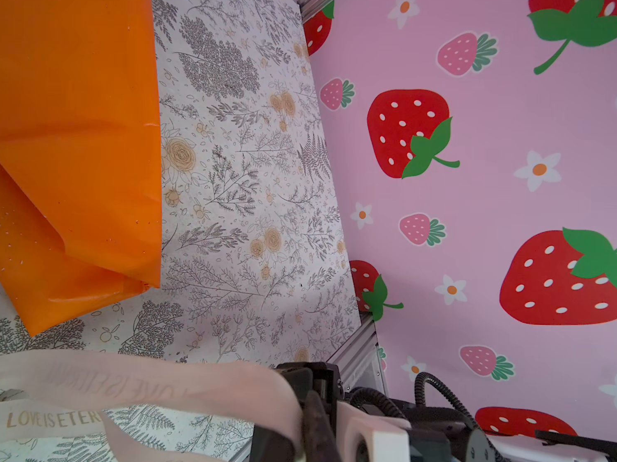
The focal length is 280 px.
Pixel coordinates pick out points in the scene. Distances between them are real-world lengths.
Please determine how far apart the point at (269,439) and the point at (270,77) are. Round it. Just about 56 cm.
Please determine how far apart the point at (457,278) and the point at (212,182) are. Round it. Just about 52 cm.
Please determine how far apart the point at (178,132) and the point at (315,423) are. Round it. Just about 37 cm.
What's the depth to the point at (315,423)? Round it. Estimated at 7 cm.
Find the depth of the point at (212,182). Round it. It's about 38 cm away.
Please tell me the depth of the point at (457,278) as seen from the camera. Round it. Approximately 59 cm.
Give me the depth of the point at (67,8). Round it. Roughly 24 cm.
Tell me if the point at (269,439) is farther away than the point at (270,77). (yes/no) no
